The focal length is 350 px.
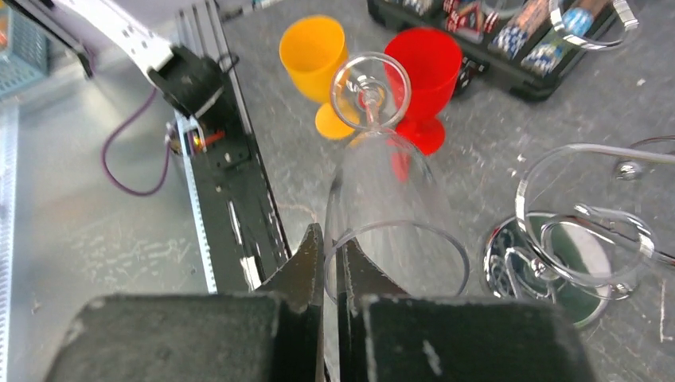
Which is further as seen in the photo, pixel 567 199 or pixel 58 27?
pixel 58 27

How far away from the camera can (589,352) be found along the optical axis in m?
0.384

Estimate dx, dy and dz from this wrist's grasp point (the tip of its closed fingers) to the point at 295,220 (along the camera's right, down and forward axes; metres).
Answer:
(-0.058, 0.025, 0.362)

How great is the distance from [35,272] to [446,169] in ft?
2.251

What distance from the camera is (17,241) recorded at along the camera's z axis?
0.602 meters

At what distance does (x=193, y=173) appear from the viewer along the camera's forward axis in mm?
573

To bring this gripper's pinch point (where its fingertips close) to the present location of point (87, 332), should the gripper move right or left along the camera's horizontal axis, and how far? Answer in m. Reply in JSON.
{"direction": "left", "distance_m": 0.022}

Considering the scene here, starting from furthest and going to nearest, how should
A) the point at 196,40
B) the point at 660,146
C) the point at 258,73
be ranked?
1. the point at 196,40
2. the point at 258,73
3. the point at 660,146

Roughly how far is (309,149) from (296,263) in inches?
18.11

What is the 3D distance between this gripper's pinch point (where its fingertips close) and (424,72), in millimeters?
331

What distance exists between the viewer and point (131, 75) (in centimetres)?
68.8

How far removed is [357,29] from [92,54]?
568 millimetres

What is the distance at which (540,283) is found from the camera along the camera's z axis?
401mm

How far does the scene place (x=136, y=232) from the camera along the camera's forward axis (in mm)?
557

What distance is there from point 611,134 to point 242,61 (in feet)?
1.976

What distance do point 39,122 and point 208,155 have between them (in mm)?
420

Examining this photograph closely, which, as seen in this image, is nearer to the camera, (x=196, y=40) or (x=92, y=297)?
(x=92, y=297)

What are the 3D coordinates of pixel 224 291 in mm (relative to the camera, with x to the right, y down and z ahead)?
(-160, 142, 491)

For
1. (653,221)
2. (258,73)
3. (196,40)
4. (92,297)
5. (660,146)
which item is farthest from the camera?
(196,40)

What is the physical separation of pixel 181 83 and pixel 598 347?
0.606 metres

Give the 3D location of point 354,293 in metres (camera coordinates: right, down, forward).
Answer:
(0.004, 0.023, 0.077)

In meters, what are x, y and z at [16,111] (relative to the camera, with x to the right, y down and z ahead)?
(-0.675, -0.170, 0.721)

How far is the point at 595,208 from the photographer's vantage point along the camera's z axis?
43.4cm

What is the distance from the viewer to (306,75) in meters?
0.394

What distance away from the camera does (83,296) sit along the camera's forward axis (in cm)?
53.6

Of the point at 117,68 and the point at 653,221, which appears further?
the point at 117,68

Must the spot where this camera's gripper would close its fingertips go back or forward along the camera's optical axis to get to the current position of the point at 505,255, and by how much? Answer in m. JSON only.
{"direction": "forward", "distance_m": 0.272}
